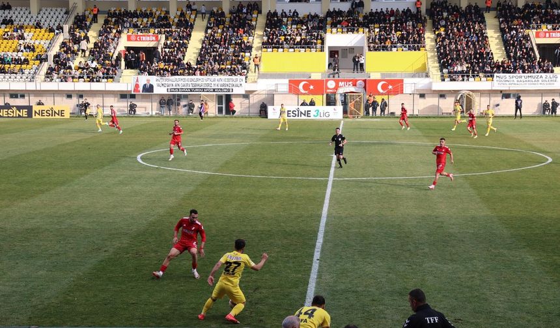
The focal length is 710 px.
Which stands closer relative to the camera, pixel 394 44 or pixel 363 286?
pixel 363 286

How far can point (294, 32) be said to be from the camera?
3093 inches

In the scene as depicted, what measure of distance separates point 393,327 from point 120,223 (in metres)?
10.0

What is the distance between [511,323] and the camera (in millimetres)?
11930

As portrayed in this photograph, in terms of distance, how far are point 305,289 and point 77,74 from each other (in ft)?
207

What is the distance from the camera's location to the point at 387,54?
2921 inches

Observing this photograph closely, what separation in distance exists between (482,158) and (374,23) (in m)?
48.2

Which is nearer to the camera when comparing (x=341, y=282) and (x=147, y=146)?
(x=341, y=282)

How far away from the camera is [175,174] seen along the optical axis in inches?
1120

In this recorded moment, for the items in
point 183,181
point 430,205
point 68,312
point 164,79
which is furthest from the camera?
point 164,79

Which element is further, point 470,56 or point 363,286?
point 470,56

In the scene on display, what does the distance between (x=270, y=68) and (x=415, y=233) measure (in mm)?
58038

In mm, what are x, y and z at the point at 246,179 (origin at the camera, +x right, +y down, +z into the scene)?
(-1282, 585, 27328)

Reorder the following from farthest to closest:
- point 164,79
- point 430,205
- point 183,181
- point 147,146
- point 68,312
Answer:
point 164,79 → point 147,146 → point 183,181 → point 430,205 → point 68,312

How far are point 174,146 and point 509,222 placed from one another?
75.2 feet

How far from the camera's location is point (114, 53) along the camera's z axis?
3041 inches

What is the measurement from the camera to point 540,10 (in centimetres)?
7838

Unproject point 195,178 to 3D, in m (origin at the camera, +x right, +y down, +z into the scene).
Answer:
(-3.27, 0.56, 27.47)

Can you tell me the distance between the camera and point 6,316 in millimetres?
12234

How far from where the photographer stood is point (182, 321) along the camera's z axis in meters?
12.1

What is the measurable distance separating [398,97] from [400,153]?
35053mm

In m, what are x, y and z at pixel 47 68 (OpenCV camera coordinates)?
(-24.21, -9.92, 74.31)

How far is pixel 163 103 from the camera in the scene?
69750 mm
